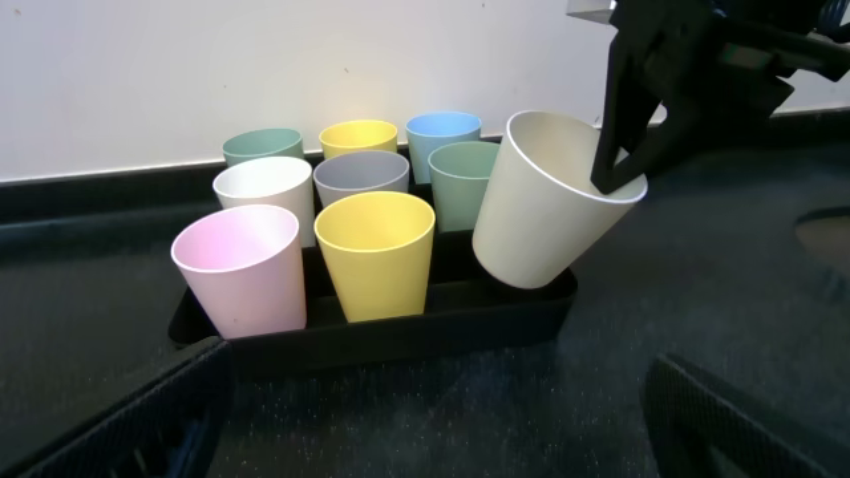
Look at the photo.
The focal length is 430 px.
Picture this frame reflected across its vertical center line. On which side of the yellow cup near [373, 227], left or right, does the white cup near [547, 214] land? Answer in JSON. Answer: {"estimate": "left"}
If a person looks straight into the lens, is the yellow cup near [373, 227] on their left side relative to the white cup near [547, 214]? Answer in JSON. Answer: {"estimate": "no"}
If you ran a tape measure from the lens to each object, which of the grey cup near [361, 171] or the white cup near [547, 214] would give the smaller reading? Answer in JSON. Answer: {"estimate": "the white cup"}
